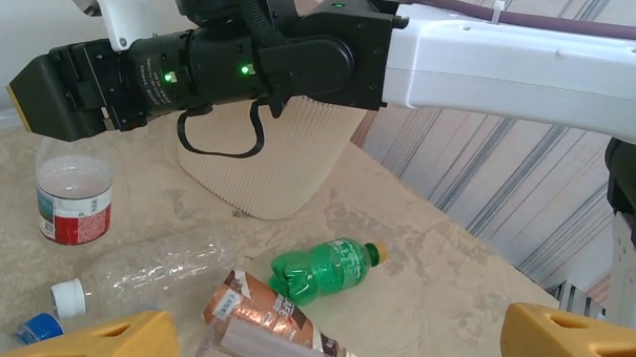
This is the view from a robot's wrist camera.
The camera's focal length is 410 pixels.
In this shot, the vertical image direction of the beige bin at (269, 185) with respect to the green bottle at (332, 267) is up.
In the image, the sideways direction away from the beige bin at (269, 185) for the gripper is right.
